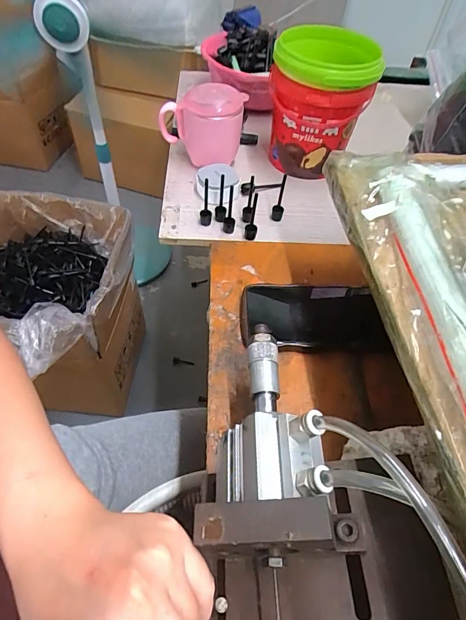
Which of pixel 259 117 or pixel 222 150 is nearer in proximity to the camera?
pixel 222 150

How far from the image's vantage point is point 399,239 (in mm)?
276

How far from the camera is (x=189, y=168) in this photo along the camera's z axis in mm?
564

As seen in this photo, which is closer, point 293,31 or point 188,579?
point 188,579

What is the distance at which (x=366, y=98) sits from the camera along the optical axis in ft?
1.565

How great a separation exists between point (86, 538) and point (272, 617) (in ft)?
0.405

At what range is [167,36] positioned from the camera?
4.794 feet

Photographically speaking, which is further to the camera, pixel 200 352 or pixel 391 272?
pixel 200 352

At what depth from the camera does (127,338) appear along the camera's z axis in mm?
1002

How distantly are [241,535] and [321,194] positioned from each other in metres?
0.459

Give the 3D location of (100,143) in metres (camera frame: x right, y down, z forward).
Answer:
(-0.371, -0.466, 1.092)

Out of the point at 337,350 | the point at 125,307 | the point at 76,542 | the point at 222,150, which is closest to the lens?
the point at 76,542

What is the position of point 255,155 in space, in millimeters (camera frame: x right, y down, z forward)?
(35, -236, 597)

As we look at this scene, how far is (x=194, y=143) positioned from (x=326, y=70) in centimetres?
19.9

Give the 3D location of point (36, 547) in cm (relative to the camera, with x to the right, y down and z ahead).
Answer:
(-9.9, 12.0, 19.7)

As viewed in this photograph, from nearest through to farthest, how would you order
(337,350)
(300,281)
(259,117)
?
1. (337,350)
2. (300,281)
3. (259,117)

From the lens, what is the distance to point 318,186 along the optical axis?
0.561 m

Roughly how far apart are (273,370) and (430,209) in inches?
6.70

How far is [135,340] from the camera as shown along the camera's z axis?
107.8 centimetres

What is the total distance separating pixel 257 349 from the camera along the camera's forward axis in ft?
0.971

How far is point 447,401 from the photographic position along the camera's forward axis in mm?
204

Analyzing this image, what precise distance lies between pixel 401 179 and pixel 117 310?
27.60 inches

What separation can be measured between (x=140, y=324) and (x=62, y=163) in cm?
107.6
